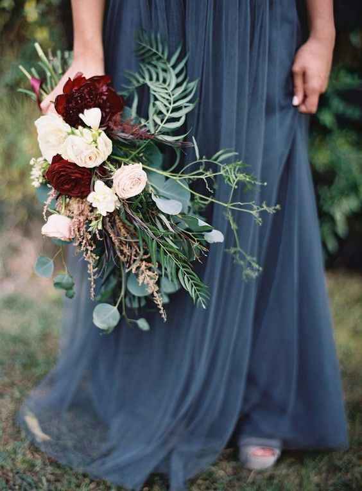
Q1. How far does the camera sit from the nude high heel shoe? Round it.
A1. 159 centimeters

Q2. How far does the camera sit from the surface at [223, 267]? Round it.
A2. 156 centimeters

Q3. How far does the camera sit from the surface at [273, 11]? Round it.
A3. 147 centimeters

